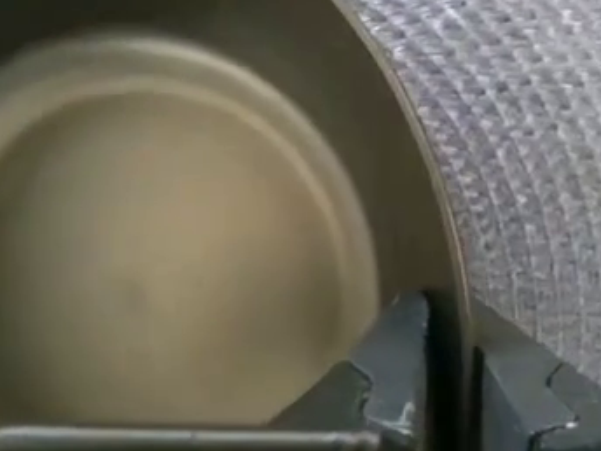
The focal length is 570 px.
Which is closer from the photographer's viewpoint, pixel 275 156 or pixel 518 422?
pixel 518 422

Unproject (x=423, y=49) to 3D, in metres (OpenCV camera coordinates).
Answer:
(0.029, -0.042, 0.131)

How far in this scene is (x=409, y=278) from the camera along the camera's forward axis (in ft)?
0.363

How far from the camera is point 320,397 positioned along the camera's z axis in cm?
6.5

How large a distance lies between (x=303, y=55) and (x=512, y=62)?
1.95 inches

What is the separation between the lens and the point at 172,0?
0.416 feet

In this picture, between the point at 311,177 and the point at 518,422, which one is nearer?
the point at 518,422

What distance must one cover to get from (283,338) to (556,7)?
100mm

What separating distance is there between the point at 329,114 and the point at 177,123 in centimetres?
3.9

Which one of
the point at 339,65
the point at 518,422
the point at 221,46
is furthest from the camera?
the point at 221,46

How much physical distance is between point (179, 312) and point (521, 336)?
0.086 meters

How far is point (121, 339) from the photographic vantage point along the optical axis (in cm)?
14.4

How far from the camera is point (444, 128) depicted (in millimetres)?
129

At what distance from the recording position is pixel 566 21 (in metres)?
0.123

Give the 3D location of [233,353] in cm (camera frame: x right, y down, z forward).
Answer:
(-1.5, 3.0, 13.6)

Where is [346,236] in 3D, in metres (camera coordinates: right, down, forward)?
(0.011, 0.003, 0.128)

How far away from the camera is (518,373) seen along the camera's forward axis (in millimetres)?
67

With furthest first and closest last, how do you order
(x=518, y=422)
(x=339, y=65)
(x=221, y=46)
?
(x=221, y=46) → (x=339, y=65) → (x=518, y=422)

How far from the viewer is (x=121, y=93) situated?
142mm

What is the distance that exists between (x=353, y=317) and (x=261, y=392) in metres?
0.028

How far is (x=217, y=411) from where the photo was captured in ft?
0.451

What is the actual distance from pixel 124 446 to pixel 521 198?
10.8cm
